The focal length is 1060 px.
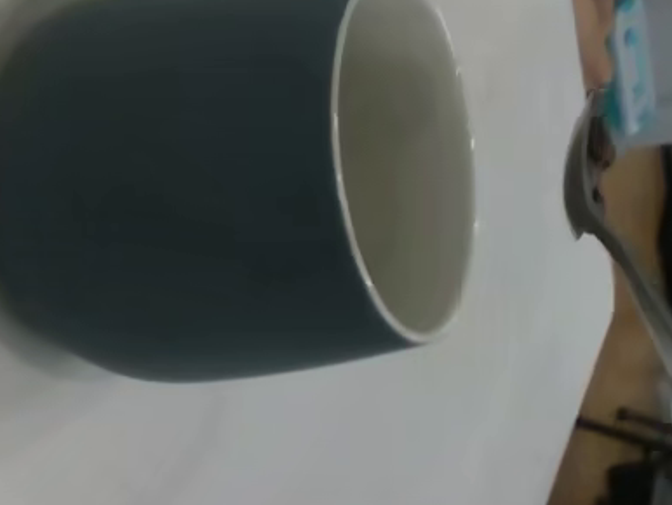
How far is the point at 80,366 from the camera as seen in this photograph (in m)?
0.265

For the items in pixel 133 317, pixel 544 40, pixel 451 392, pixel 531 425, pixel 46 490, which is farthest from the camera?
pixel 544 40

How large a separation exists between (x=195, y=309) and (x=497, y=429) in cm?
36.6

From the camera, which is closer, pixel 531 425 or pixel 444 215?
pixel 444 215

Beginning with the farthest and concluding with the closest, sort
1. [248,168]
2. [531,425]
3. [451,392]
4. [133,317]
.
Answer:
[531,425]
[451,392]
[133,317]
[248,168]

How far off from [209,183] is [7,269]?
2.35 inches

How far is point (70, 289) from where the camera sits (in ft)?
0.749

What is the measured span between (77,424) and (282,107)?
0.109m

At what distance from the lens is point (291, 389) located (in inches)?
14.11

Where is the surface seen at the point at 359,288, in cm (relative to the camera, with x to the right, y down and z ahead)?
(0.4, 0.7, 20.3)

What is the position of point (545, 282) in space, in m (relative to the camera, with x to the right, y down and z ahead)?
(0.131, 0.019, 0.660)

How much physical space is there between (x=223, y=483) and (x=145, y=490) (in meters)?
0.038

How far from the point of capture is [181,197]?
0.208m

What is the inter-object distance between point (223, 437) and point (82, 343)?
0.092 metres

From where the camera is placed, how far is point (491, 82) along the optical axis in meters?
0.581

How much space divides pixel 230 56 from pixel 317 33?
18 mm

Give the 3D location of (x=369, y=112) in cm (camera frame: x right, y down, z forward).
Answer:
(0.8, -3.4, 25.9)

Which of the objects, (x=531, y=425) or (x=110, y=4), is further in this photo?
(x=531, y=425)

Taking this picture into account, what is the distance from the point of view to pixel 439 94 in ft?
0.840

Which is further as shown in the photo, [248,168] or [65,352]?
[65,352]

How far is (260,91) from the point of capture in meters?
0.201

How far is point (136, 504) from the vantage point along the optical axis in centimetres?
28.1

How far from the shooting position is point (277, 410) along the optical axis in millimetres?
349
